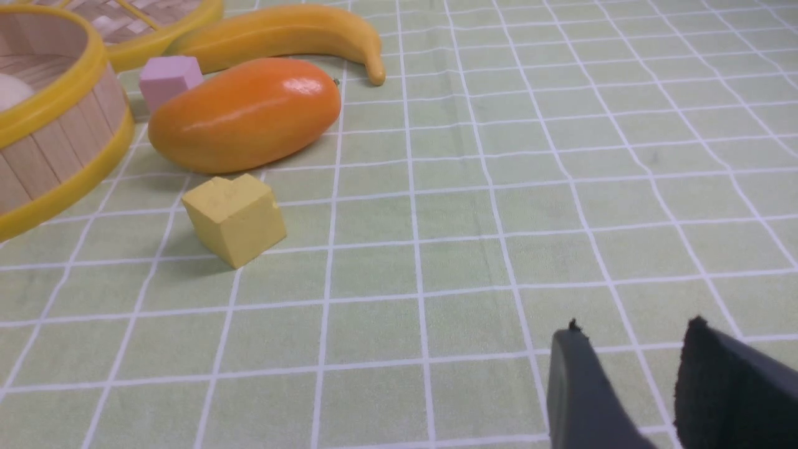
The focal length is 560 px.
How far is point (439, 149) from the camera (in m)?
0.384
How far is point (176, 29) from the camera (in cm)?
50.4
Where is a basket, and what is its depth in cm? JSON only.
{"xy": [67, 128], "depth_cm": 34.4}
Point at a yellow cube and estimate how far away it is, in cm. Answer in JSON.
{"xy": [231, 206], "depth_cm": 29.5}
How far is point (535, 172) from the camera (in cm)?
35.9
